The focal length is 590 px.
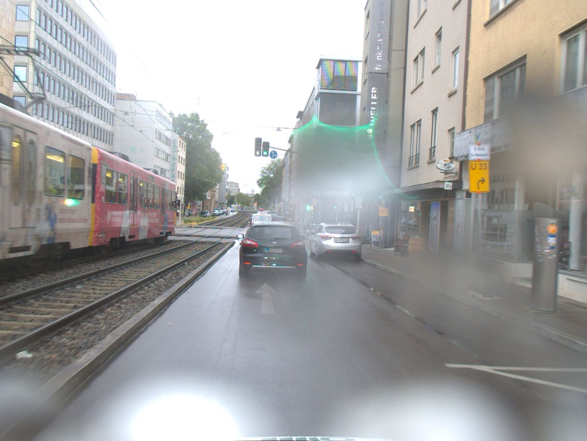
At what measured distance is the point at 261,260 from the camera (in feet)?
48.0

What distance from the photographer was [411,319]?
9.97m

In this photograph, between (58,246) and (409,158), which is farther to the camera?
(409,158)

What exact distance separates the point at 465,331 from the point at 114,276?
992 cm

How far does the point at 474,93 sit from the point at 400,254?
1151 cm

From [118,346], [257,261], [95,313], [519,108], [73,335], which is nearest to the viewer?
[118,346]

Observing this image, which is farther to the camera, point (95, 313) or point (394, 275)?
point (394, 275)

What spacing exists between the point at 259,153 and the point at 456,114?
24.5 metres

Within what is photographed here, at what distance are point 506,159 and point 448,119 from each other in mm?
5825

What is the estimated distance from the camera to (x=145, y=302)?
10.1 m

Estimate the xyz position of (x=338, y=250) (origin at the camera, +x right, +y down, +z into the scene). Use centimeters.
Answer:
(179, 114, 2353)

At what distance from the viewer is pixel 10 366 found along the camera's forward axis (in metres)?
5.97

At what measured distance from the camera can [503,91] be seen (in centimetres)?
1705

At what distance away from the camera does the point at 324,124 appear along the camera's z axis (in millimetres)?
61468

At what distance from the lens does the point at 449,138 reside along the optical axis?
21348mm

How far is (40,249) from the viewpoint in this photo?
13665mm

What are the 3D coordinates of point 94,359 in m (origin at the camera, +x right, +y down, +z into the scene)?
(-2.01, 1.34, 5.96)

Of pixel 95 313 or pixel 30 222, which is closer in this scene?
pixel 95 313

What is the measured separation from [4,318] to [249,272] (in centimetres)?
667

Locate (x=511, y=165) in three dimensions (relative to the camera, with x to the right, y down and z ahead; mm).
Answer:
(5642, -1356, 15503)

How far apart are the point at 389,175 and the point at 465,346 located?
75.3 ft

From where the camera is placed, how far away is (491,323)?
9.80 metres

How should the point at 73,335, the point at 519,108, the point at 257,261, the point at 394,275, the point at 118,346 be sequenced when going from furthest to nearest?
the point at 394,275, the point at 519,108, the point at 257,261, the point at 73,335, the point at 118,346
